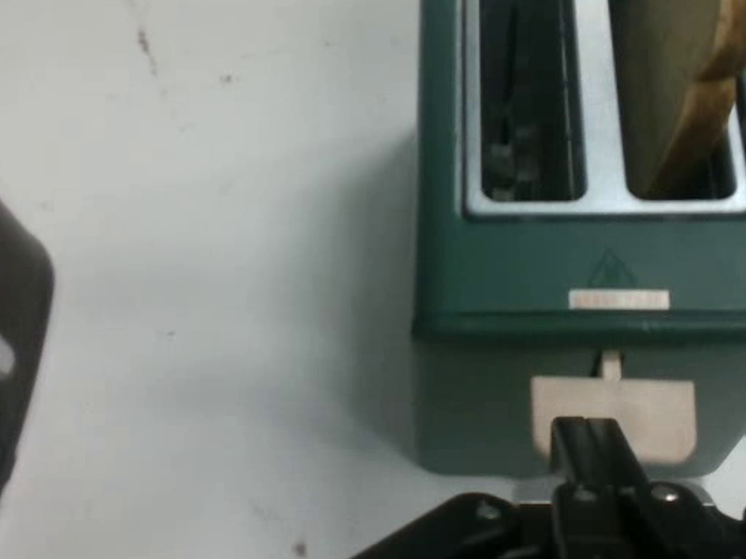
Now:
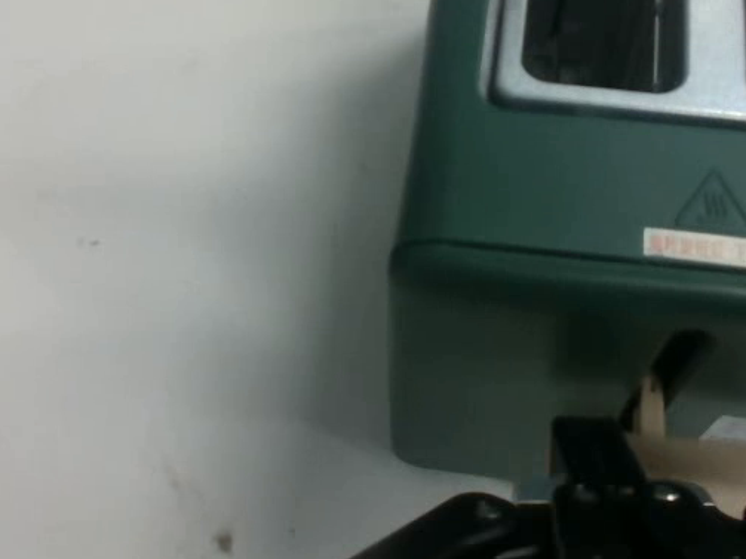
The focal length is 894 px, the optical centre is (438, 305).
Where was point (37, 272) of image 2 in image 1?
[128, 360]
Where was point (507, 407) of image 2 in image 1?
[499, 418]
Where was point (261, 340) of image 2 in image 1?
[307, 393]
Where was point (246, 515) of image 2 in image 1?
[314, 527]
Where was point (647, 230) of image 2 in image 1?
[571, 292]
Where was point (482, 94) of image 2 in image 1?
[458, 214]
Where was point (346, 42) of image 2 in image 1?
[344, 152]
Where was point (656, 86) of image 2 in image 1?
[571, 195]
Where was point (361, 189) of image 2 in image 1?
[369, 267]
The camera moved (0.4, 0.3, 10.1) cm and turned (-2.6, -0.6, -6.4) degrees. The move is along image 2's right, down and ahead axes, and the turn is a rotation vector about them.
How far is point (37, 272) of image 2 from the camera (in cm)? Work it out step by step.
Match in image 1: (128, 360)
Lens distortion: small
With the camera's turn undone = (128, 360) rotated by (2.6, 0.6, 6.4) degrees = (137, 285)
Shift in x = 137 - 37 = 100 px
Pixels from centre = 137 - 438 = -301 px
Depth = (focal length × move right - pixels from centre × move ahead) / shift = (894 × 0.4 - (-301) × 10.1) / 100 = (357.6 - (-3040.1)) / 100 = 3397.7 / 100 = 34.0 cm
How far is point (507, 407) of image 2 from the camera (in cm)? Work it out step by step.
Match in image 1: (499, 418)
Lens distortion: small
With the camera's turn undone = (499, 418) rotated by (2.6, 0.6, 6.4) degrees = (497, 384)
Shift in y = 384 - 407 = -23 px
Pixels from centre = 384 - 305 = 79 px
Depth = (focal length × move down - pixels from centre × move ahead) / shift = (894 × 0.3 - 79 × 10.1) / (-23) = (268.2 - 797.9) / (-23) = -529.7 / (-23) = 23.0 cm
